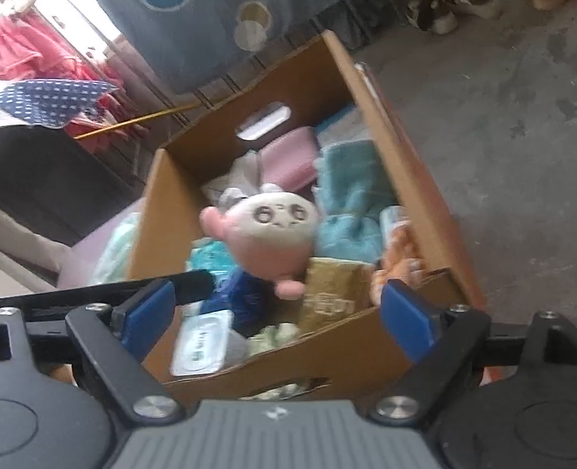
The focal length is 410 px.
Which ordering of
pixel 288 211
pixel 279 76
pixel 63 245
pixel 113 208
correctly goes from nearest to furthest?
pixel 288 211 < pixel 279 76 < pixel 63 245 < pixel 113 208

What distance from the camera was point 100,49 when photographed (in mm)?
1584

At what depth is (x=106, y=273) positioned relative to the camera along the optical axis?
48.0cm

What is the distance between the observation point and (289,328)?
35.3cm

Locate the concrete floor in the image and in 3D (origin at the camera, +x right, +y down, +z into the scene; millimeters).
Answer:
(573, 128), at (708, -242, 811)

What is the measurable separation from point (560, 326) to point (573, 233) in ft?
2.66

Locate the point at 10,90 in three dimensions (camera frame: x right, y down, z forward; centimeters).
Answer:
(-82.3, -40.9, 95.6)

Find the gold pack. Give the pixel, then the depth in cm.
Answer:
[334,294], 32.3 cm

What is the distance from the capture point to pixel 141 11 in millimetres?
1301

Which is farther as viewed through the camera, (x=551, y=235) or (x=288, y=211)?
(x=551, y=235)

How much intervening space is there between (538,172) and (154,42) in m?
1.38

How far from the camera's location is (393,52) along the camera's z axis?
1.41 metres

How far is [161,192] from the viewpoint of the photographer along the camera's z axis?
508 mm

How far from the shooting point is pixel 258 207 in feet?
1.28

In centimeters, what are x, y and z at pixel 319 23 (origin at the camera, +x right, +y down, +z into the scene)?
(12.1, -79.6, 141.2)

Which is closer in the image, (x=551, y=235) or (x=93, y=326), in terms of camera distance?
(x=93, y=326)

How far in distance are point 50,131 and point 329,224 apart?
3.247ft

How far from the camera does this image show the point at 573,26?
95.2cm

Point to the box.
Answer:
[413, 184]

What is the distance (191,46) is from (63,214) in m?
0.82
